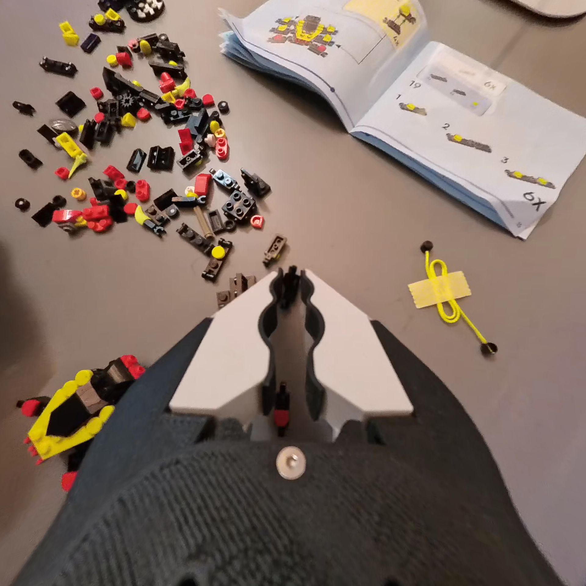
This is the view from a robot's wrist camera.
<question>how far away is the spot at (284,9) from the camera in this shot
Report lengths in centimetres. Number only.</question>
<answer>19</answer>
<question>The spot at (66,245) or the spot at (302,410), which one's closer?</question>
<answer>spot at (302,410)</answer>
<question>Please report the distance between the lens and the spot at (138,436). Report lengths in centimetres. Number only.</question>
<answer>6</answer>
